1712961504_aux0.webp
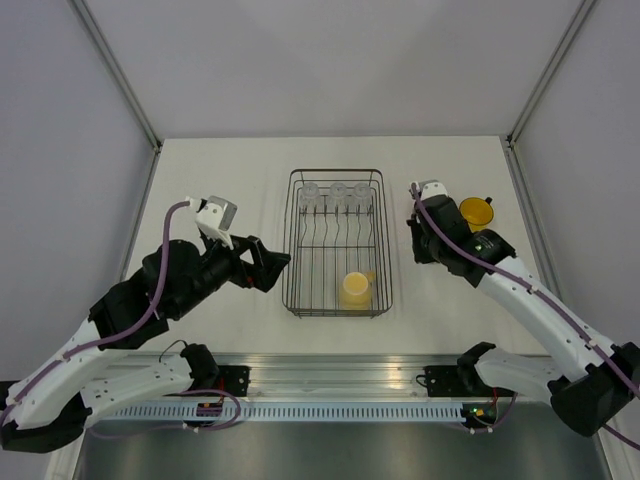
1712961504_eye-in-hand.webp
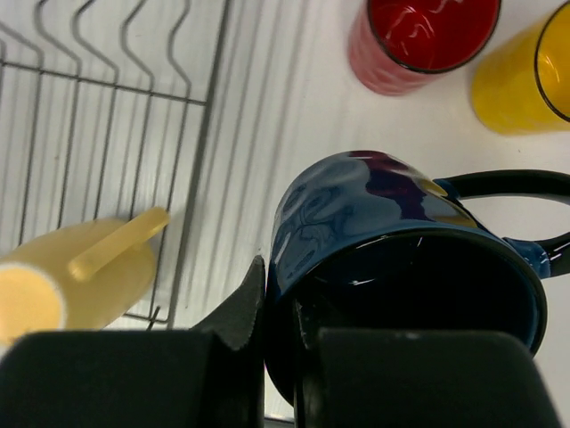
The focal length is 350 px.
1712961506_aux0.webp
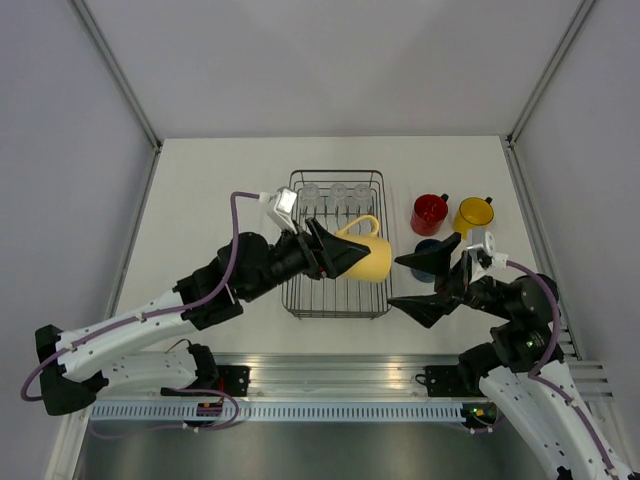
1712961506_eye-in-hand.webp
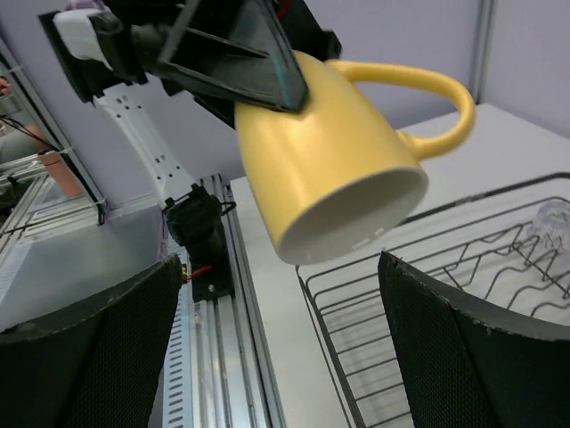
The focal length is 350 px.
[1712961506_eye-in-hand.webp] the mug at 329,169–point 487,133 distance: 0.810 m
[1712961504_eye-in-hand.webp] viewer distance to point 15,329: 0.195 m
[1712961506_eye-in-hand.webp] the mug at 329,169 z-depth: 0.138 m
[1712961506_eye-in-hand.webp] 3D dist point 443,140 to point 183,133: 0.761 m
